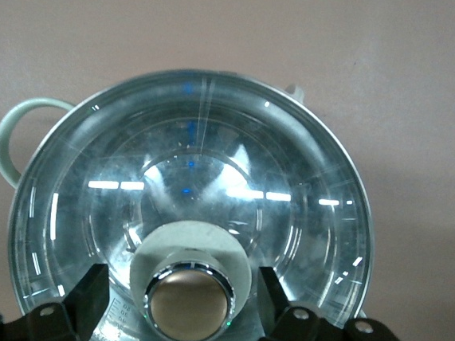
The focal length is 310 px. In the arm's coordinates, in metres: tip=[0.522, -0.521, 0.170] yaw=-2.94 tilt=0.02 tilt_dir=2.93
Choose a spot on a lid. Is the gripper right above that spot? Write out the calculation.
Lid: pixel (126, 187)
Where the gripper would land: (183, 287)
Error right in the image ≈ -0.051 m
Error up in the image ≈ 0.039 m
Image right, in the arm's axes = (cos(yaw), sin(yaw)) = (cos(-2.94), sin(-2.94)) = (-0.980, -0.200)
Image up, in the arm's axes = (-sin(yaw), cos(yaw)) = (0.200, -0.980)
Move = error right × image right + error up × image up = -0.051 × (-0.980, -0.200) + 0.039 × (0.200, -0.980) = (0.058, -0.028) m
Goal = tip + move = (0.522, -0.521) + (0.058, -0.028) = (0.580, -0.549) m
Distance to move = √(0.058² + (-0.028)²) = 0.064 m
Lined up (within 0.02 m)? 0.064 ≥ 0.02, so no
